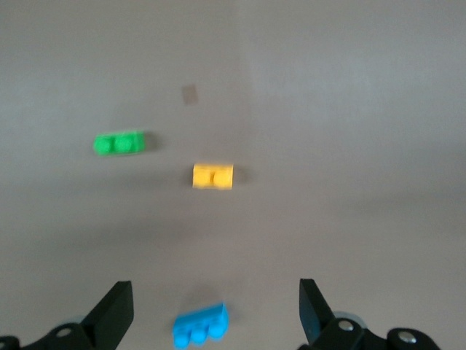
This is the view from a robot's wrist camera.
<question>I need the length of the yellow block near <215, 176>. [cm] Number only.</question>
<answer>6.3</answer>
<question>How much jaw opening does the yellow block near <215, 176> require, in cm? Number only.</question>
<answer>3.8</answer>
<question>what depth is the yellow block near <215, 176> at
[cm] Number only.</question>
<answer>44.6</answer>
